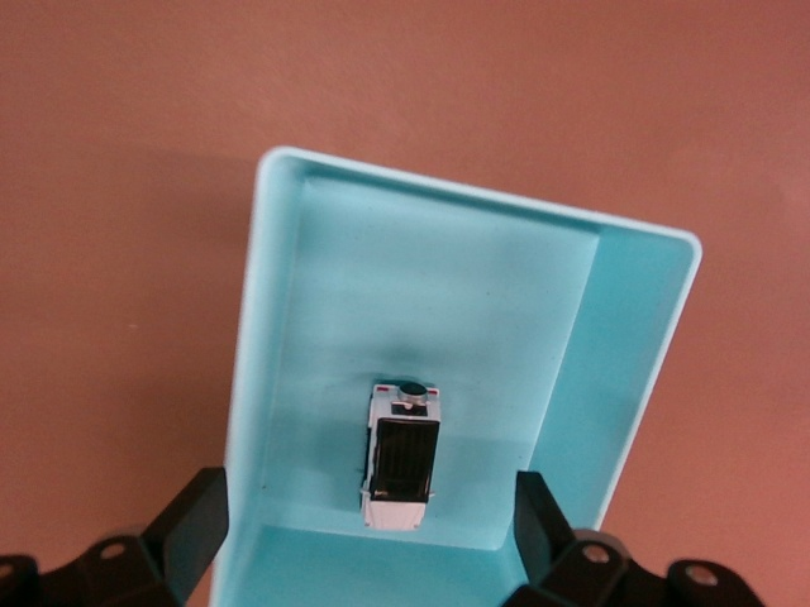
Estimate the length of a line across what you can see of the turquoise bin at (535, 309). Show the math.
Physical size ≈ 23.7 cm
Opposite edges: (235, 375), (638, 421)
Size in the image = sqrt((638 - 235)^2 + (421 - 375)^2) = 406 px
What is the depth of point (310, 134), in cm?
32.7
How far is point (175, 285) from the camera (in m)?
0.35
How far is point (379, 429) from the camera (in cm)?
33.4
